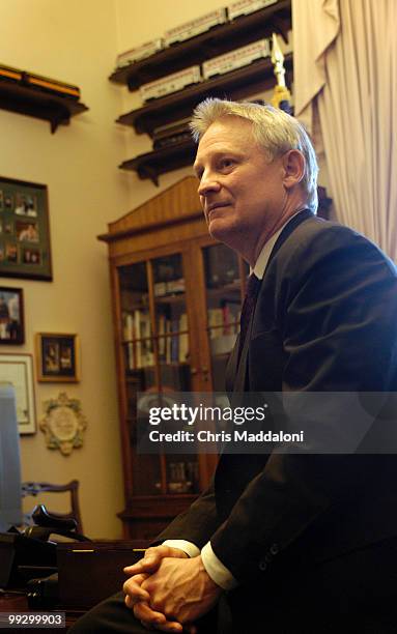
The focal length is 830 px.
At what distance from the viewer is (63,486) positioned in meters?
4.36

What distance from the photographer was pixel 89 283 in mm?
5309

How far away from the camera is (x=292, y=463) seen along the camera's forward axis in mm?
1327

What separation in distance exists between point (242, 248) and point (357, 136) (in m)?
2.64

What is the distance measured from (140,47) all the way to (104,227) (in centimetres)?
120

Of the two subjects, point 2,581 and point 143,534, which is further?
point 143,534

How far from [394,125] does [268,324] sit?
2.87 metres

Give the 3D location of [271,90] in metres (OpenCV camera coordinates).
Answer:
(0.42, -1.33, 4.86)

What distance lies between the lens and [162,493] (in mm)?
4711

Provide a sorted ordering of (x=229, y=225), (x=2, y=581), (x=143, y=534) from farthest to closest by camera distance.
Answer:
(x=143, y=534)
(x=2, y=581)
(x=229, y=225)

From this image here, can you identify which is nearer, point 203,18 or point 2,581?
point 2,581

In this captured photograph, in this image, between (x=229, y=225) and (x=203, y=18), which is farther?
(x=203, y=18)

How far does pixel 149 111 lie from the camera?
536 cm

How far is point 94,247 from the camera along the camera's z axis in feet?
17.7

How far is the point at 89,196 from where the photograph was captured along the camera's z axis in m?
5.42

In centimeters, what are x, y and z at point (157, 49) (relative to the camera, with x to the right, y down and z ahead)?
(-26, -171, 530)

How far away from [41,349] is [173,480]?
111 centimetres

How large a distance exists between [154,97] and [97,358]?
1.72 meters

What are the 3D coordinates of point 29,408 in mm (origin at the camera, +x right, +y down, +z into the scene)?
(-978, 531, 4805)

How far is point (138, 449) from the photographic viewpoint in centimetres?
488

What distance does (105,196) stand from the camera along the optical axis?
552 cm

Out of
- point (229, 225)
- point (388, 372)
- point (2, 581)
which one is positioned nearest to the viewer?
point (388, 372)

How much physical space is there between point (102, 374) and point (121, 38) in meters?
2.37
